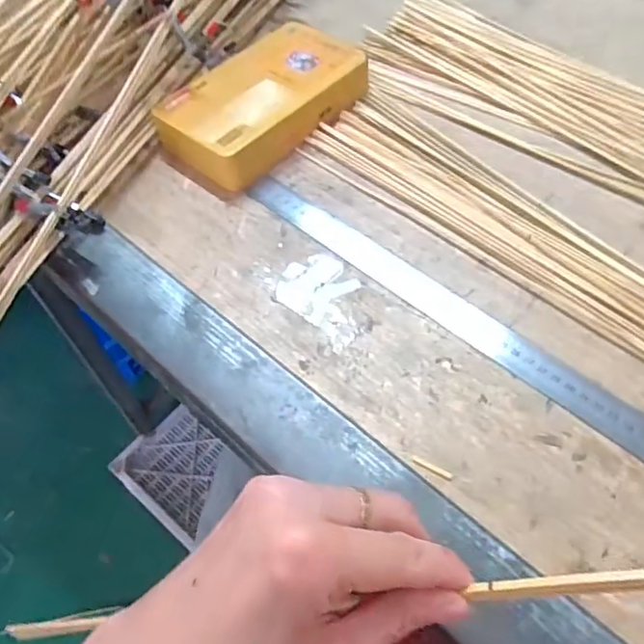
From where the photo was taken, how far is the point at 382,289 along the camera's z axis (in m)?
0.430

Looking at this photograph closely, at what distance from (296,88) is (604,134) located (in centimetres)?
26.7

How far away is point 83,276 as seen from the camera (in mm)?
453

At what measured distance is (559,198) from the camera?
469 mm

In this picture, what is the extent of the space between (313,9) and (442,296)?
432 millimetres

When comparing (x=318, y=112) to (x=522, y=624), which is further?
(x=318, y=112)

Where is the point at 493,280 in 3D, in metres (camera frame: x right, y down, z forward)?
(0.126, -0.031, 0.429)

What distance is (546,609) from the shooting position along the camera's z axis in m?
0.303

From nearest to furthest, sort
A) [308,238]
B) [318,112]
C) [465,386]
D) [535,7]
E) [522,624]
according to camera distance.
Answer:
[522,624]
[465,386]
[308,238]
[318,112]
[535,7]

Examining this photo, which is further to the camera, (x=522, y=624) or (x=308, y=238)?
(x=308, y=238)

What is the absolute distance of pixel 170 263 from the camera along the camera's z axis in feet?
1.498

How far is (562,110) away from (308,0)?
337 millimetres

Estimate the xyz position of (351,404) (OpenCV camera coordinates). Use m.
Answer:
(0.019, 0.054, 0.380)

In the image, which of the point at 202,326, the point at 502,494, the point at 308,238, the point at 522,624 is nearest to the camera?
the point at 522,624

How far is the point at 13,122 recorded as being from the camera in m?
0.449

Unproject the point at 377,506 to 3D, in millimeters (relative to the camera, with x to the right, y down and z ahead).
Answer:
(20, 67, 212)

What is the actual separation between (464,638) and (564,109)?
17.03 inches

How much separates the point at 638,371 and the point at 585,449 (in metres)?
0.069

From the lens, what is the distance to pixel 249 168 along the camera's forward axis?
49.2cm

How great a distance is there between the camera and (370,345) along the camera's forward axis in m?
0.404

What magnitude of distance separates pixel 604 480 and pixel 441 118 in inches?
13.30

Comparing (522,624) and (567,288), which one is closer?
(522,624)

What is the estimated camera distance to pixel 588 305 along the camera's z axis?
407mm
